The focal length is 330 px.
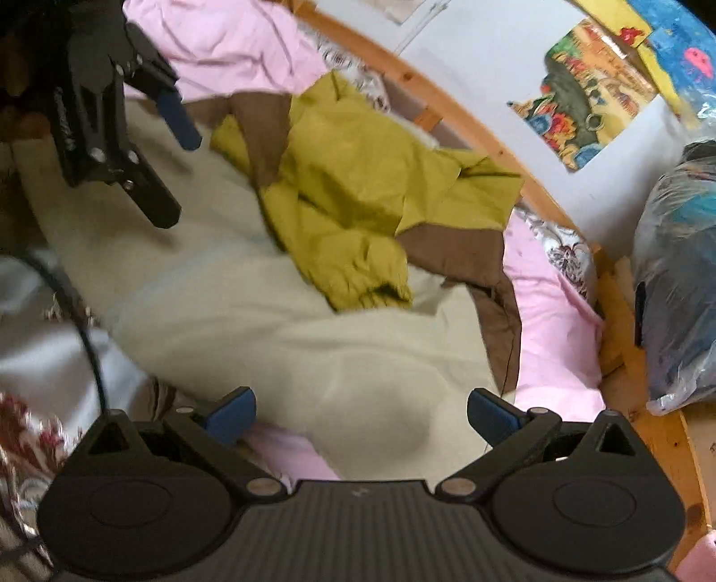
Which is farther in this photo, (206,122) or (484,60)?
(484,60)

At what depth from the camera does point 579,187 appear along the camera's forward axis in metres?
0.656

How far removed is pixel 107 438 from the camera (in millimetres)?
64

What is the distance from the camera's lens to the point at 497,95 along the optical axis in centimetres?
64.0

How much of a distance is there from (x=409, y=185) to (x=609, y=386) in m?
0.446

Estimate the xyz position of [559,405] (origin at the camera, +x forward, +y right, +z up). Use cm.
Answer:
(30.0, 21.1, -10.2)

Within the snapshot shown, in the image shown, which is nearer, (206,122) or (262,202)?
(262,202)

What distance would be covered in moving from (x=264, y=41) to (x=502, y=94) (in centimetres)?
56.3

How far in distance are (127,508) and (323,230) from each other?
0.306 meters

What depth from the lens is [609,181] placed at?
609 millimetres

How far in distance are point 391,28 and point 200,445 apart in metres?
0.983

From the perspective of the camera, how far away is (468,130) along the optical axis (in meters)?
0.657

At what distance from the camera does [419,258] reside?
40.5 cm

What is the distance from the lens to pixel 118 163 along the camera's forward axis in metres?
0.089

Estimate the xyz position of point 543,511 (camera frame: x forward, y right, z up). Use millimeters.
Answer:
(44, 32, -35)

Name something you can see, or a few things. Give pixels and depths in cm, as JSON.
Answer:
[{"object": "pink sheet", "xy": [555, 331], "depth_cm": 44.7}, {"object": "wall", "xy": [514, 63], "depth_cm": 58.0}, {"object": "curved wooden bed rail", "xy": [474, 139], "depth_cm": 66.0}]

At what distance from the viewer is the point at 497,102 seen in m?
0.649

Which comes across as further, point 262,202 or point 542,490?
point 262,202
